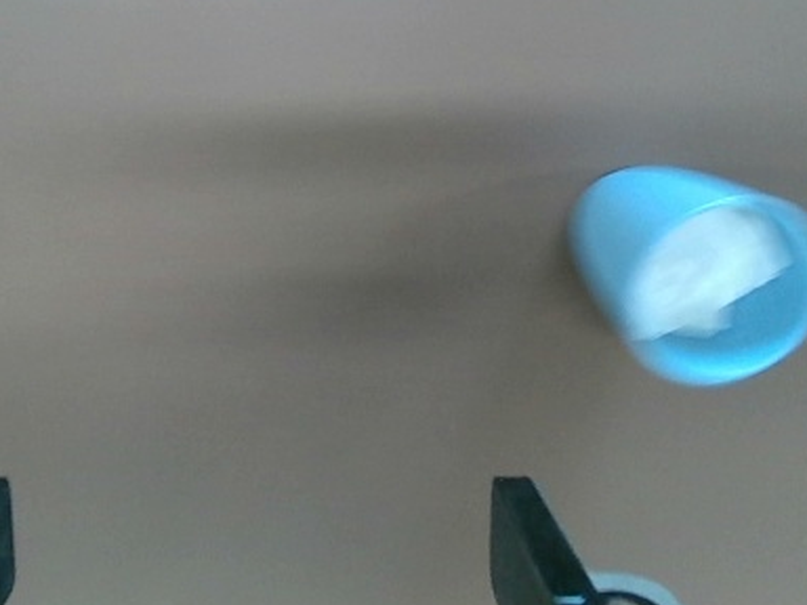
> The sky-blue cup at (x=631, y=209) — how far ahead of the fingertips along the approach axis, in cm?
~20.2 cm
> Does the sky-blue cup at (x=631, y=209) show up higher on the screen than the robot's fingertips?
Yes
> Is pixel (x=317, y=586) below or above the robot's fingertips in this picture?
Below
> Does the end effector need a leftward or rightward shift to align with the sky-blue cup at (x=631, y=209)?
Right
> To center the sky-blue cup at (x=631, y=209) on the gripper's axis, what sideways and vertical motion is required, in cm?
Right: 15.5 cm, up: 3.5 cm
